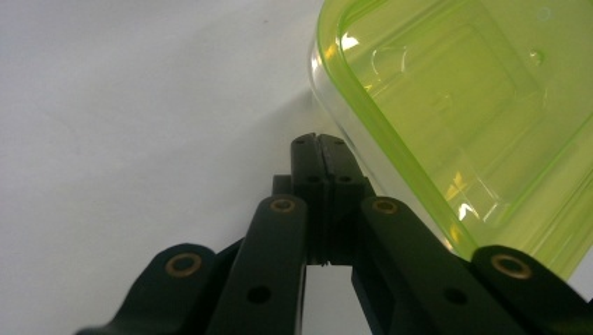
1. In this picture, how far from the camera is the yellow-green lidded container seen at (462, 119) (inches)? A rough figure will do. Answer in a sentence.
The camera is separated from the yellow-green lidded container seen at (462, 119) by 6 inches.
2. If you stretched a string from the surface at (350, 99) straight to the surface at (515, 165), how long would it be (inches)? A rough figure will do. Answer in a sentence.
As the crow flies, the surface at (350, 99) to the surface at (515, 165) is 4 inches.
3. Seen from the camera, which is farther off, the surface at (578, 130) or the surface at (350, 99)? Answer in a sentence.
Given the surface at (578, 130) and the surface at (350, 99), the farther one from the lens is the surface at (578, 130).
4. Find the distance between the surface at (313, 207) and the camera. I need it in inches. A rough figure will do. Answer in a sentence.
The surface at (313, 207) lies at roughly 3 inches from the camera.
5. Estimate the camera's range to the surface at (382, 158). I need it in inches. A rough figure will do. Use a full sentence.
The distance from the camera to the surface at (382, 158) comes out to 5 inches.
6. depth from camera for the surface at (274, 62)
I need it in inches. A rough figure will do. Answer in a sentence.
The photo places the surface at (274, 62) at a depth of 5 inches.
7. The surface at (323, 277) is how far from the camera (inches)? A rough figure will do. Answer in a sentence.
The range from the camera to the surface at (323, 277) is 5 inches.
